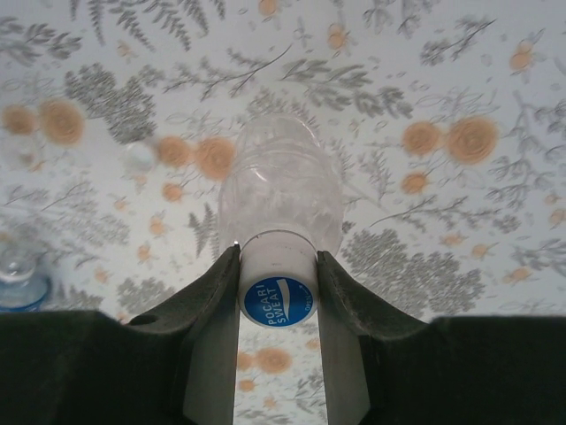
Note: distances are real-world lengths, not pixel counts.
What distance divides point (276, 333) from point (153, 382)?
34.5cm

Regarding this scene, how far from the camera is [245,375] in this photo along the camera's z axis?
41.1 centimetres

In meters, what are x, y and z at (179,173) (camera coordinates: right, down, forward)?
(-0.098, -0.034, 0.321)

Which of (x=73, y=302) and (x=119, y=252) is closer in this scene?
(x=119, y=252)

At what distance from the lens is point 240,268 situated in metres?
0.131

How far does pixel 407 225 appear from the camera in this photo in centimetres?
31.9

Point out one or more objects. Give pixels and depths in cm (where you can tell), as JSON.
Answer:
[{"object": "smooth white cap", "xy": [279, 293], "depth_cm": 12.4}, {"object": "clear unlabelled bottle", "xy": [279, 186]}]

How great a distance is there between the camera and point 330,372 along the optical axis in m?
0.105

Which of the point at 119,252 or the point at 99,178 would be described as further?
the point at 119,252

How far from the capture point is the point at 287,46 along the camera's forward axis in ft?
0.892

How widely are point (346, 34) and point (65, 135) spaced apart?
0.264 meters

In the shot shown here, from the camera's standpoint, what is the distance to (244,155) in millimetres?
308

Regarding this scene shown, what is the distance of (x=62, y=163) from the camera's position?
0.329m

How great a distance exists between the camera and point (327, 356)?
0.364 ft

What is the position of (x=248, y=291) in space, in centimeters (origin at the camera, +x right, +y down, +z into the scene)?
(-1.3, 2.9, 12.5)

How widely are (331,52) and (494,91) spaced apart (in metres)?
0.131

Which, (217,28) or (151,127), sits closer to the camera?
(217,28)

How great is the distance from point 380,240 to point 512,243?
4.68 inches
